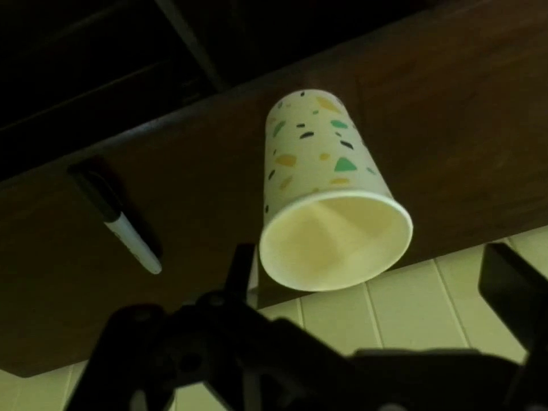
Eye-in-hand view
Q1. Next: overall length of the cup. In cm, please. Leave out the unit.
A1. 12.0

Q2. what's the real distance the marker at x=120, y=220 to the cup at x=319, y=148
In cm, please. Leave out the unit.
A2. 18.5

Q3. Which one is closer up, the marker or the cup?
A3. cup

